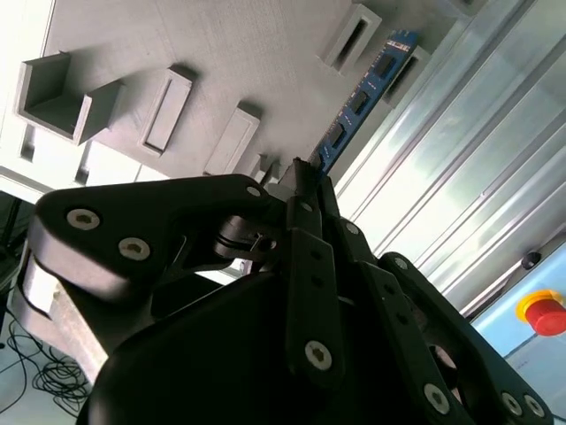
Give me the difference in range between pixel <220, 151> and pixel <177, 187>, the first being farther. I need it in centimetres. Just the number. 13.8
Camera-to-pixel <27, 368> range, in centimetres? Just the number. 145.6
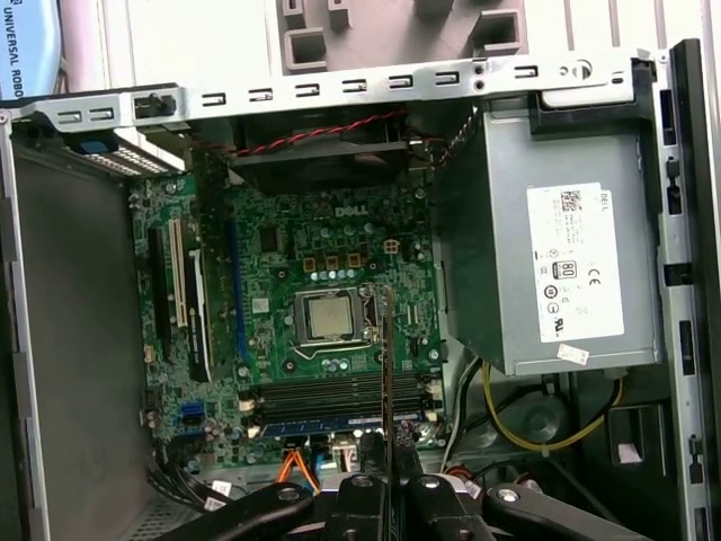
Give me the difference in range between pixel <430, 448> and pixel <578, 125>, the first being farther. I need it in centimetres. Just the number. 15.2
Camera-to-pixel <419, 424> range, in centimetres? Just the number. 35.8
